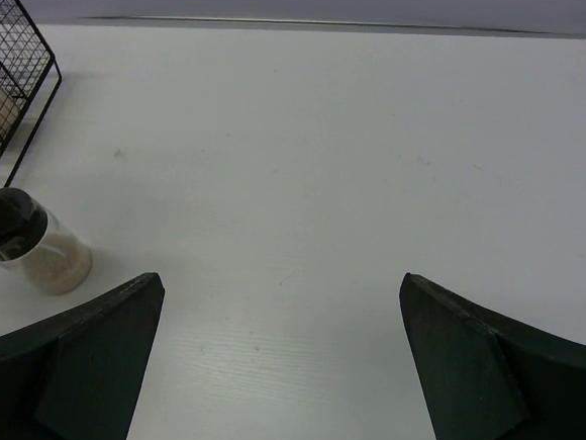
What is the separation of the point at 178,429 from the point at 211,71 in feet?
1.50

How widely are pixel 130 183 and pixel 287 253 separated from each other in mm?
212

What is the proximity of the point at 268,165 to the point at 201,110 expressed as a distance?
132mm

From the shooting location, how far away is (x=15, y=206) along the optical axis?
0.32 meters

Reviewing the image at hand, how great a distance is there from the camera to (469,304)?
0.11m

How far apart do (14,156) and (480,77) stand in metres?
0.62

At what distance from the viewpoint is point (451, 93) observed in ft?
1.73

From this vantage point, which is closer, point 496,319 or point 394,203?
point 496,319

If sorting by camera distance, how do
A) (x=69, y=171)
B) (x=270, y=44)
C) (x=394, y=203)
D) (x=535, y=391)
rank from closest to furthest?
(x=535, y=391), (x=394, y=203), (x=69, y=171), (x=270, y=44)

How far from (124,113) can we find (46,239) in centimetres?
24.7

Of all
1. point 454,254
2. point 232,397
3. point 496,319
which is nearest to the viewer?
point 496,319

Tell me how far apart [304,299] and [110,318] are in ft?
0.98

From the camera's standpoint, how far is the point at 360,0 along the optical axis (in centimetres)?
60.0

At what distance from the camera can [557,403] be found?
0.06 m

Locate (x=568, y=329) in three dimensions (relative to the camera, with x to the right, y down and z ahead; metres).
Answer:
(0.254, 0.101, 0.372)

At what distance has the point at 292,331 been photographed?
379 millimetres

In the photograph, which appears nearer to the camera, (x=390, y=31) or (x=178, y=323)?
(x=178, y=323)

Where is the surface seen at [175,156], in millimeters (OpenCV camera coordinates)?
(-147, -79, 491)

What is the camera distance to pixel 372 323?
14.98 inches

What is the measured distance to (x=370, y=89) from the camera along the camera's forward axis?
53.6 cm

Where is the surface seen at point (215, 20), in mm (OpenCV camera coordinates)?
(-125, -320, 638)

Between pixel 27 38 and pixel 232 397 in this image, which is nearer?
pixel 232 397

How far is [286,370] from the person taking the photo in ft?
1.18
